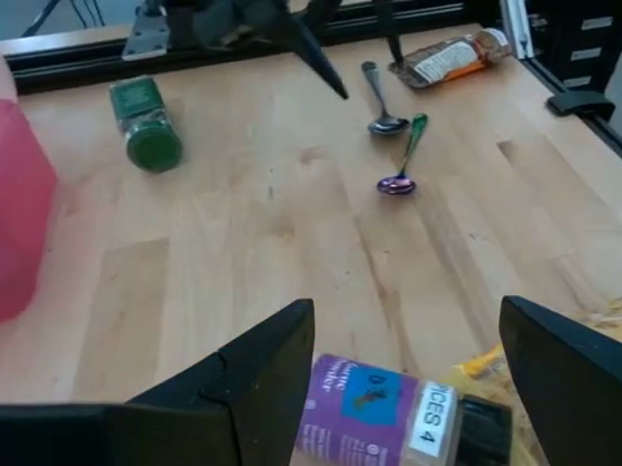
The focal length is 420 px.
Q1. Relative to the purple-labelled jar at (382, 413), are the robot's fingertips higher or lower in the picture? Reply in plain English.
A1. The robot's fingertips are higher in the picture.

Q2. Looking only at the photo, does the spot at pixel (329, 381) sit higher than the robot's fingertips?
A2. No.

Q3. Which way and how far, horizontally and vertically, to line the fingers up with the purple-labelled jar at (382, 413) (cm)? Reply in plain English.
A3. Move the gripper 0.3 cm to the left and 7.5 cm down.

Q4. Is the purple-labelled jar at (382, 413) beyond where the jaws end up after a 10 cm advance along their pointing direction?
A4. no

